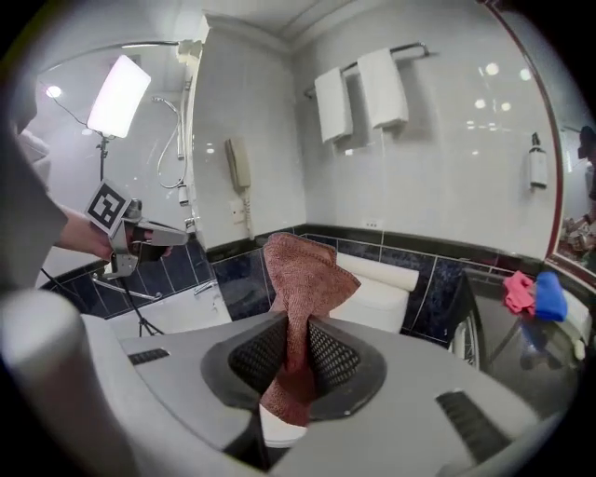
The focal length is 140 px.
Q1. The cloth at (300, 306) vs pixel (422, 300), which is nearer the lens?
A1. cloth at (300, 306)

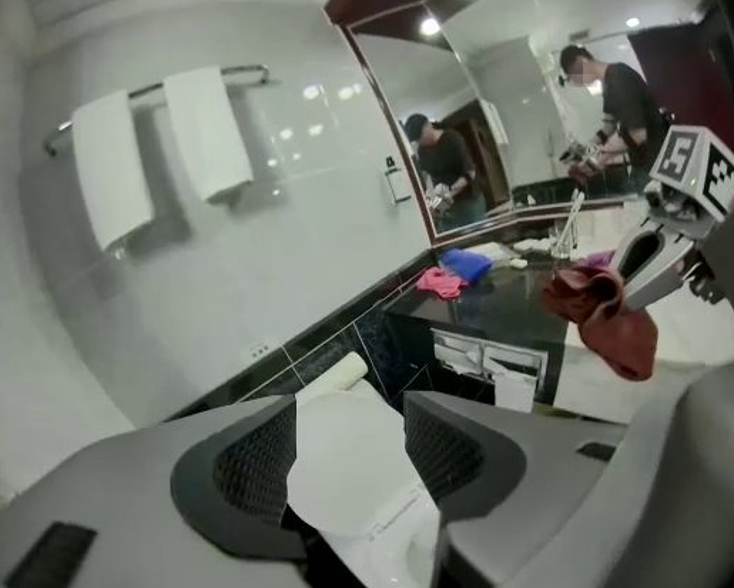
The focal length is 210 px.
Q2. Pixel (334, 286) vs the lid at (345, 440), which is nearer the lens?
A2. lid at (345, 440)

